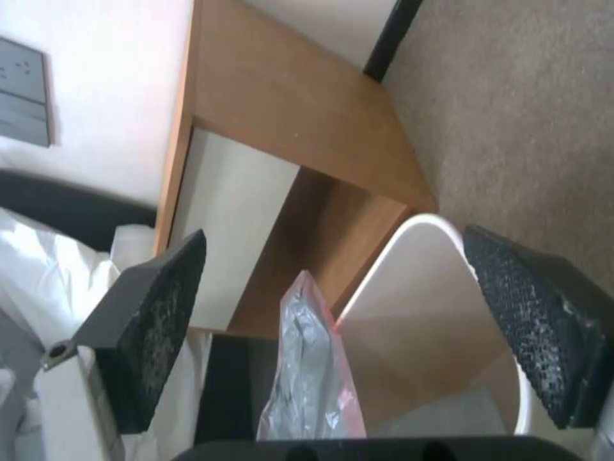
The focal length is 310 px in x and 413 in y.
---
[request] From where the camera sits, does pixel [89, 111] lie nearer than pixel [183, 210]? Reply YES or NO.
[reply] NO.
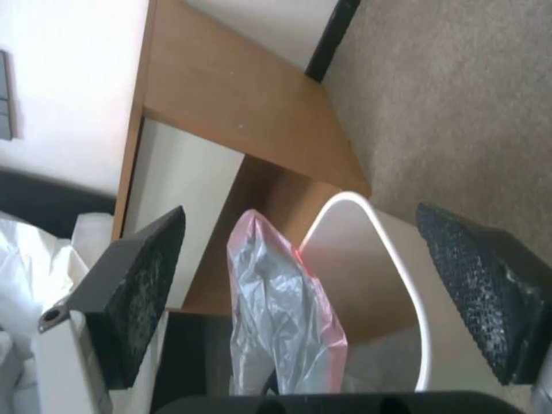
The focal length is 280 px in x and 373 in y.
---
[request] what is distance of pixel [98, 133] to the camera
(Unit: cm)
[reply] 71.3
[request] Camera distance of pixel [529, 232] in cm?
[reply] 36.3
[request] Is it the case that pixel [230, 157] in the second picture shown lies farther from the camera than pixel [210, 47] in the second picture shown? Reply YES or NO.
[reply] NO.
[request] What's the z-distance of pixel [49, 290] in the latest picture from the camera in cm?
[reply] 64.8
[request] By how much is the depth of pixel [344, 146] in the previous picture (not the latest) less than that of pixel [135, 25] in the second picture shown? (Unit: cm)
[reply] 8.3
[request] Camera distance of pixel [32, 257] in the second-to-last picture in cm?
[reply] 68.7
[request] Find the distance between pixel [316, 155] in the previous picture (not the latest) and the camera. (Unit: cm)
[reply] 46.0
